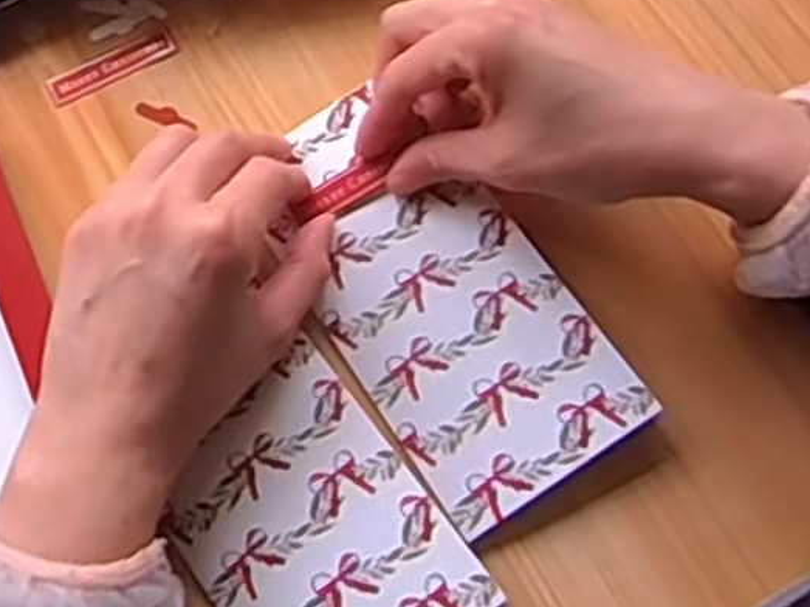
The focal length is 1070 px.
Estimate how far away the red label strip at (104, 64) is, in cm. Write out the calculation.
Edges: (49, 97), (173, 38)
Physical span ≈ 6.1 cm
Span in the image = √((173 - 49)² + (97 - 38)²) = 137 px
Distance from the camera = focal length · physical span / span in the image = 1070 · 6.1 / 137 = 47.6 cm
